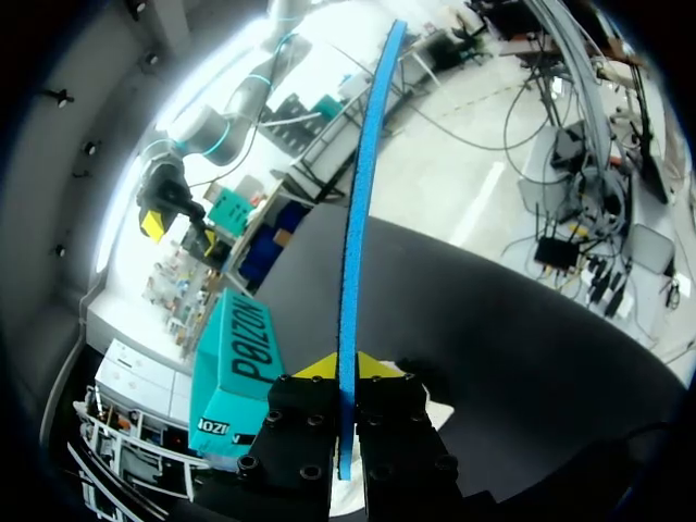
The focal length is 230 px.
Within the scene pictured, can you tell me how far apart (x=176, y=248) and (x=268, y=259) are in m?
1.396

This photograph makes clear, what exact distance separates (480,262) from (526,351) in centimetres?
13.5

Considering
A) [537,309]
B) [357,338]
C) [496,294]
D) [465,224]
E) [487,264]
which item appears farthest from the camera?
[465,224]

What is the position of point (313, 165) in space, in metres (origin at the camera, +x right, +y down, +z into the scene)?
(-0.479, -1.369, 2.891)

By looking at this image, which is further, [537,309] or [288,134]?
[288,134]

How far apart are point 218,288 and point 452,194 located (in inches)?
101.29

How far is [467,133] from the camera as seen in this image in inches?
63.27

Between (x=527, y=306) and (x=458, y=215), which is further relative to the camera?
(x=458, y=215)

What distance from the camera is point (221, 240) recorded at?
2.328m

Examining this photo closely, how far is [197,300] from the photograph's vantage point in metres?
2.797

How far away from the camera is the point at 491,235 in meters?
1.073

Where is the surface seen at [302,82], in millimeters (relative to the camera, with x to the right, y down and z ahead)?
(-596, -2384, 2219)

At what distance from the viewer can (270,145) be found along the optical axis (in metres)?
2.552

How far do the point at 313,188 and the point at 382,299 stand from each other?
9.573 feet

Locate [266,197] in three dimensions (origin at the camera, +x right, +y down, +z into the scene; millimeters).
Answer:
(-931, -786, 2413)

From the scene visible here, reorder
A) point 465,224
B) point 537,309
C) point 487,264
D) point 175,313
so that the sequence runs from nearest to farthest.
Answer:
point 537,309
point 487,264
point 465,224
point 175,313

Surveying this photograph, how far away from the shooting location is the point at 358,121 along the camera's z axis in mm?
2887

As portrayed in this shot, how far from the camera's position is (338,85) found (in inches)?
93.56

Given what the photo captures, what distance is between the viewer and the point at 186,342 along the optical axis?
2472 mm

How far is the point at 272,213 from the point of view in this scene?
108.60 inches

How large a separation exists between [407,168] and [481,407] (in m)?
2.200

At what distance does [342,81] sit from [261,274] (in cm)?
280.4

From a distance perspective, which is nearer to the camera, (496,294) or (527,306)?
(527,306)
